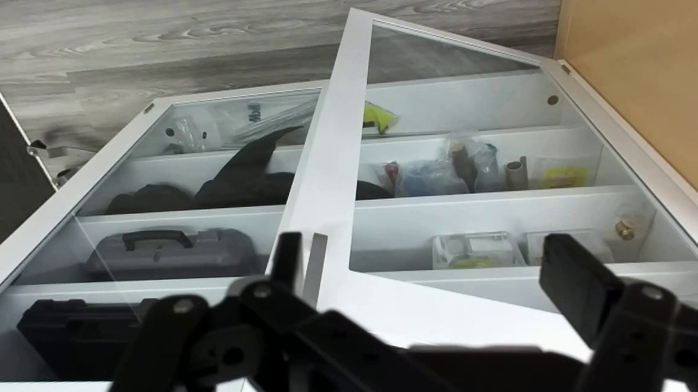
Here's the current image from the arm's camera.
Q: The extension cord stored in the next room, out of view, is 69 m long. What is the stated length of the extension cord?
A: 69 m.
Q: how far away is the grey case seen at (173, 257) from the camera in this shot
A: roughly 0.884 meters
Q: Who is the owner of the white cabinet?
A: The photo cannot tell.
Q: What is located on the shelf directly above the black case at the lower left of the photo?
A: A grey case with a dark handle is on the shelf directly above the black case.
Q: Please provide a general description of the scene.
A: The photo shows a white cabinet with clear-paned doors, viewed at a tilted angle, with cases, dark items and small packaged items on its shelves. A grey wood-patterned floor is visible at the top, and a tan surface appears at the upper right. Black gripper parts are in the foreground.
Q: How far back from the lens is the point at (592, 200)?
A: roughly 0.830 meters
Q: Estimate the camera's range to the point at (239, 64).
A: roughly 1.514 meters
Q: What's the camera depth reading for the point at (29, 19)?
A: roughly 1.468 meters
